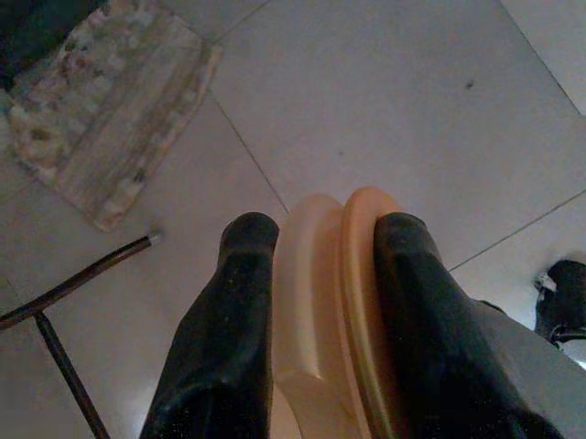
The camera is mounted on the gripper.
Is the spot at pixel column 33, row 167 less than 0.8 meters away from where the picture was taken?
yes
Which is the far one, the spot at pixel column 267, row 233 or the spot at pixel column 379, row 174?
the spot at pixel column 379, row 174
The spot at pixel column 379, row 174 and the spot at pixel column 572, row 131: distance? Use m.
0.272 meters
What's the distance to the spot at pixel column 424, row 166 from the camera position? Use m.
0.553 meters
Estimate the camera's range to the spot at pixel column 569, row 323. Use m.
0.505 meters
